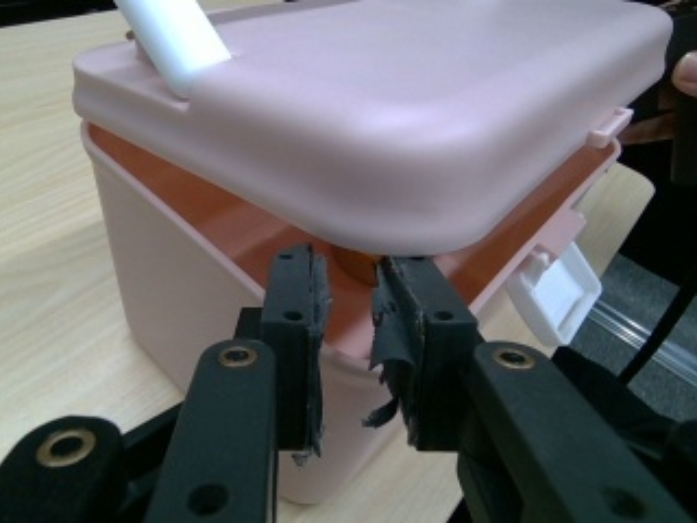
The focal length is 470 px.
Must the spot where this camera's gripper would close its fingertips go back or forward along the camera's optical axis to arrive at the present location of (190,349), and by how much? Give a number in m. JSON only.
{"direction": "forward", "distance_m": 0.079}

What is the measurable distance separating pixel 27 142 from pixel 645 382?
4.416ft

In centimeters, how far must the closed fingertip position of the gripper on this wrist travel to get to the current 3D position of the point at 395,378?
3.5

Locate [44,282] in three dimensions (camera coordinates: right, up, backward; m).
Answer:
(-0.179, -0.012, -0.263)

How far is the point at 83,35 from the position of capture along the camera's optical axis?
493 millimetres

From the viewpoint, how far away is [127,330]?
0.832ft

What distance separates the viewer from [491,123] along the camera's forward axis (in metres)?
0.115

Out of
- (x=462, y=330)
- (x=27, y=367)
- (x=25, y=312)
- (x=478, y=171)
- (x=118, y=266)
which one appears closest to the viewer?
(x=462, y=330)

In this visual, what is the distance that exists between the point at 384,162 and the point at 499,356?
0.040 meters

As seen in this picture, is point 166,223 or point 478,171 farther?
point 166,223

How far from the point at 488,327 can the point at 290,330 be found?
25.8cm

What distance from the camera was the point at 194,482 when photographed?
48 mm

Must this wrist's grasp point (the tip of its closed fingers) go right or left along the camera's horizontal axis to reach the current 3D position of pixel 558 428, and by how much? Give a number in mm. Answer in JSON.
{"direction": "right", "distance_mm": 26}

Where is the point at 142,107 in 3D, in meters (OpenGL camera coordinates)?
(-0.062, 0.046, -0.137)

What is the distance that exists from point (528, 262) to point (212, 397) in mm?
138

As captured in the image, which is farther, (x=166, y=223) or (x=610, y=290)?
(x=610, y=290)

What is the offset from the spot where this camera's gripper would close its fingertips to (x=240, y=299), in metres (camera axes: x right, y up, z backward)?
(-0.029, -0.003, -0.014)

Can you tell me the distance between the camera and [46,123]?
0.370 metres

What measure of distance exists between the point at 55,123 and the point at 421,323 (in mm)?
410

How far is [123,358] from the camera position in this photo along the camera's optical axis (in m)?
0.242

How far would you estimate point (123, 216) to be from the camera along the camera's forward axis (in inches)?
6.77

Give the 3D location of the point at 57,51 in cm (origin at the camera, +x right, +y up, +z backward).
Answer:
(-29.7, 21.5, -45.6)

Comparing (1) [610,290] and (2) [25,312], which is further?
(1) [610,290]

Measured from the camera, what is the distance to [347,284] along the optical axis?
316mm

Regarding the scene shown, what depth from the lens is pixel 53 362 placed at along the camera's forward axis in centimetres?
23.1

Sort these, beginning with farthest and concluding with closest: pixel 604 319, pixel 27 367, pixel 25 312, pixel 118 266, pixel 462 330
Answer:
pixel 604 319 → pixel 25 312 → pixel 27 367 → pixel 118 266 → pixel 462 330

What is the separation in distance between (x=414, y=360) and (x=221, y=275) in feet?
0.231
